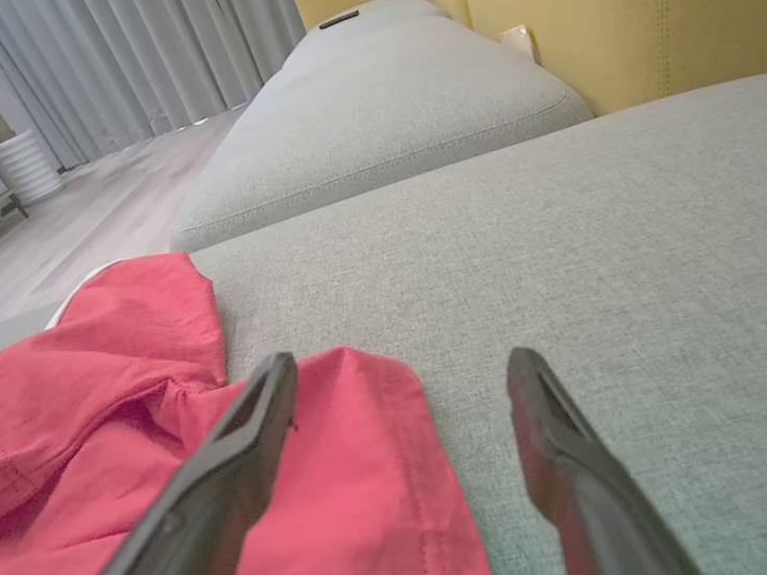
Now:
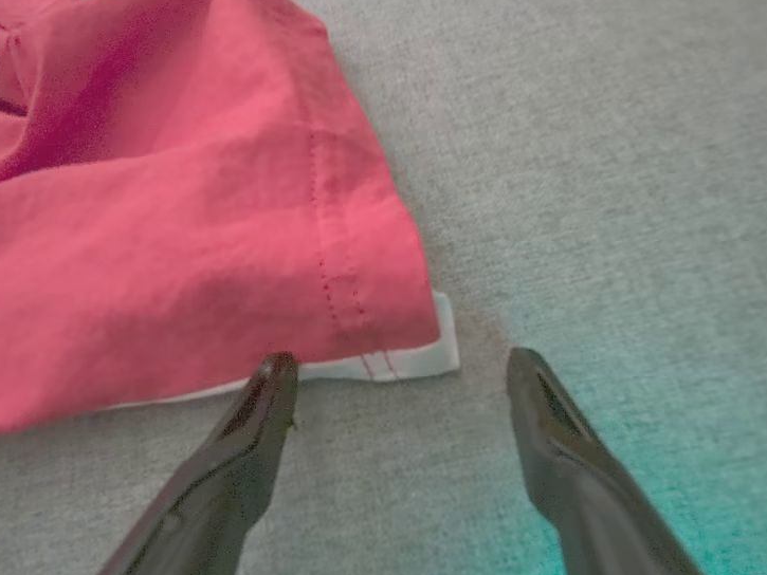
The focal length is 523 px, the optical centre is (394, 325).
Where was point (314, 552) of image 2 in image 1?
out of view
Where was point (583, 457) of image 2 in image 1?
on the gripper
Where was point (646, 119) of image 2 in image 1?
[701, 499]
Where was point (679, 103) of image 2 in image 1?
[728, 483]
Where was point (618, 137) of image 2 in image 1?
[677, 516]
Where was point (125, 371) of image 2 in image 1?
out of view
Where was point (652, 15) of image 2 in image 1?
[694, 383]
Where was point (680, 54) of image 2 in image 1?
[724, 429]
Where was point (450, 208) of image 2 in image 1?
out of view
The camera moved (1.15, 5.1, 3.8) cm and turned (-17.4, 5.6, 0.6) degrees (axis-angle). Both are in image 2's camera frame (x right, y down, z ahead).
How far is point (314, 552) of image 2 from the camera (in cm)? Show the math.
Match in image 1: out of view, so can't triangulate
Estimated depth ~ 9.8 cm
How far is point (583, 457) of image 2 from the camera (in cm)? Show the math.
Match in image 1: it moves with the camera, so can't triangulate
Estimated depth ~ 7.9 cm
